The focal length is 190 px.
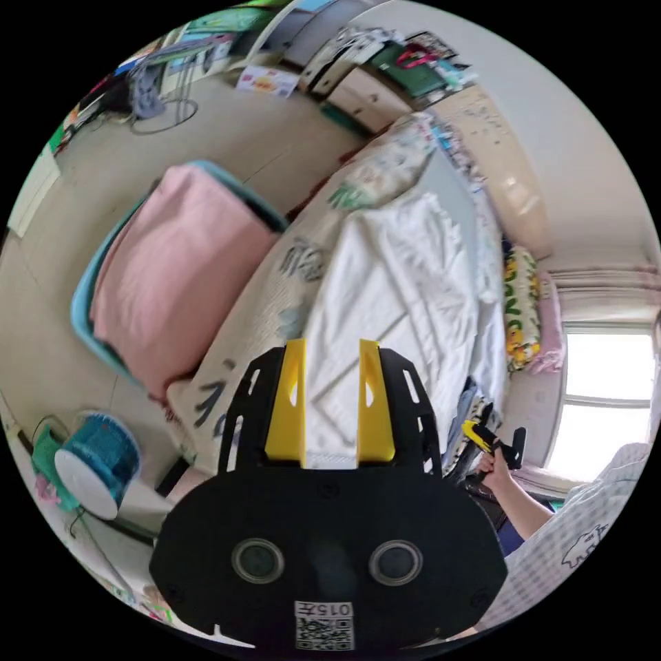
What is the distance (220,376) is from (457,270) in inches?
25.04

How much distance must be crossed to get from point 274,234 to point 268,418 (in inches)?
13.13

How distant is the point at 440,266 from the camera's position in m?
0.432

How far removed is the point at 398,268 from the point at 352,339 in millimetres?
173

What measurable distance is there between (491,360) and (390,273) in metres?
0.633

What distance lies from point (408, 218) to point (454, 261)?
226mm

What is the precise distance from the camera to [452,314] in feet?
1.488

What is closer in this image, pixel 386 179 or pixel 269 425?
pixel 269 425

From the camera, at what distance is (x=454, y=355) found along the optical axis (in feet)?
1.520

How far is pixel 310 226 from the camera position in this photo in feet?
0.879

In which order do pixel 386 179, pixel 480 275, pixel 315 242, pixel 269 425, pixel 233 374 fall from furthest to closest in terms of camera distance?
1. pixel 480 275
2. pixel 386 179
3. pixel 315 242
4. pixel 233 374
5. pixel 269 425

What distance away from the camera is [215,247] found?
260 mm

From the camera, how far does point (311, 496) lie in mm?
43

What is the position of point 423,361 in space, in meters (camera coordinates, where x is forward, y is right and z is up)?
(0.369, 0.188, -0.049)

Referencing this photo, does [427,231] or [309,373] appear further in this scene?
[427,231]

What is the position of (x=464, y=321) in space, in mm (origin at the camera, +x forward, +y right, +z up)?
(503, 399, 48)

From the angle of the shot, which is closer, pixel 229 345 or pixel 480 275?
pixel 229 345

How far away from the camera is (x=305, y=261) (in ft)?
0.829

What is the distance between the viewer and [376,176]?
0.355 m

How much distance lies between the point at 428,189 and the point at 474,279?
1.249ft

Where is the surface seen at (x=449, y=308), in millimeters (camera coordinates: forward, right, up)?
(446, 304, 75)

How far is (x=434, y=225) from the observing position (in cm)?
43.2

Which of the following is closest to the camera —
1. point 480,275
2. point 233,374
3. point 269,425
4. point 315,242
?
point 269,425
